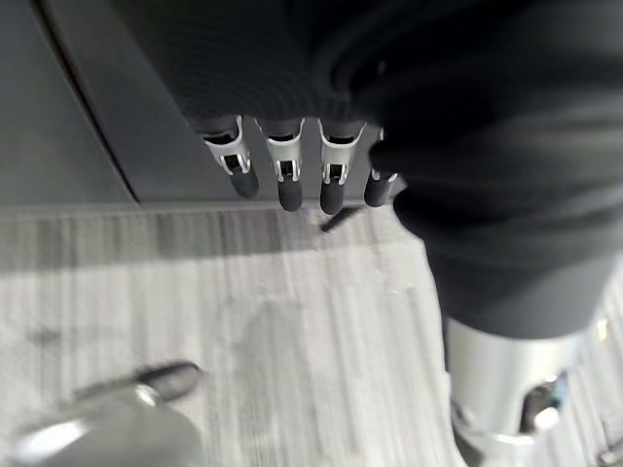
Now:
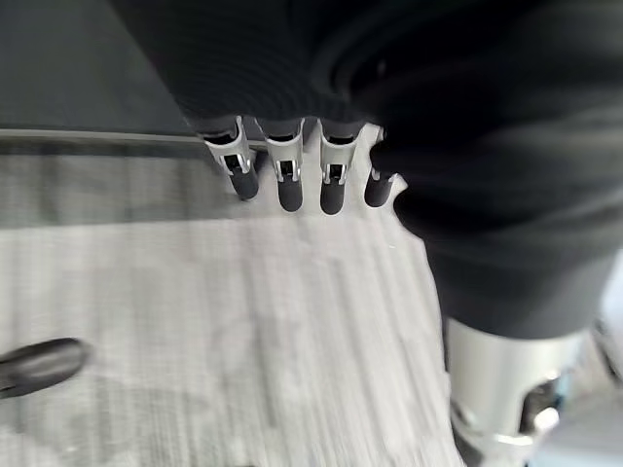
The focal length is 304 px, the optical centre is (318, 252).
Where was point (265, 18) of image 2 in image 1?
on the gripper
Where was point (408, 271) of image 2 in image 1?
hidden
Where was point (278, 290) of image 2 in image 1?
[370, 329]
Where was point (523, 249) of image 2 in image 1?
on the gripper
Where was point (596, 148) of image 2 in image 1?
on the gripper
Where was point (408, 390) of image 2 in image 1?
hidden
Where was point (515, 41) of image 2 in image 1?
on the gripper
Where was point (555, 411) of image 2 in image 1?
on the gripper
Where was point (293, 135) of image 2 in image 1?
on the gripper
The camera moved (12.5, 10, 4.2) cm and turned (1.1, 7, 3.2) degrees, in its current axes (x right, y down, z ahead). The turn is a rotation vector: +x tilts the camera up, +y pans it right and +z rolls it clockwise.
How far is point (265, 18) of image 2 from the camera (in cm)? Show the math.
In image 1: it moves with the camera, so can't triangulate
Depth by eye: about 5.4 cm
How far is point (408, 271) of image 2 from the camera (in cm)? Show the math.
In image 1: hidden, so can't triangulate
Depth by eye: about 81.5 cm
